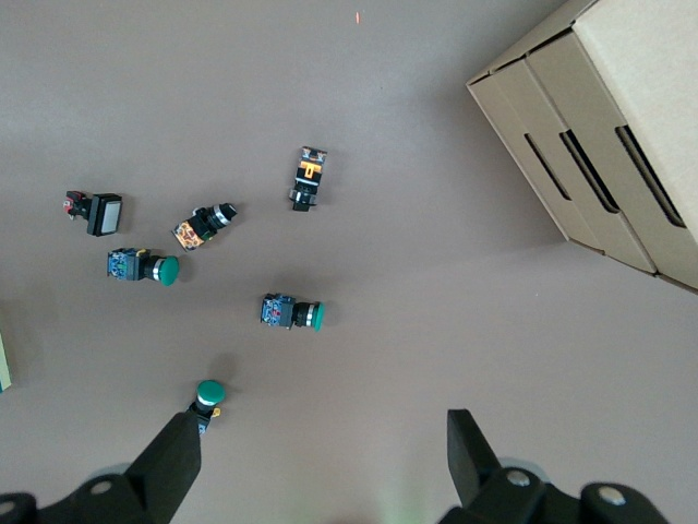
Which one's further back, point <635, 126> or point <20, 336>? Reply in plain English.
Point <20, 336> is more distant.
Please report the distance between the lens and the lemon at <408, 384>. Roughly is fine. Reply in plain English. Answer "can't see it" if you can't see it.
can't see it
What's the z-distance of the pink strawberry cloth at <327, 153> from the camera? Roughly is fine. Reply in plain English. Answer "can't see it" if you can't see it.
can't see it
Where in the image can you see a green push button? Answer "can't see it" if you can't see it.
<208, 393>
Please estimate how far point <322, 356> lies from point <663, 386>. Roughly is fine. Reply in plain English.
They're about 50 cm apart.
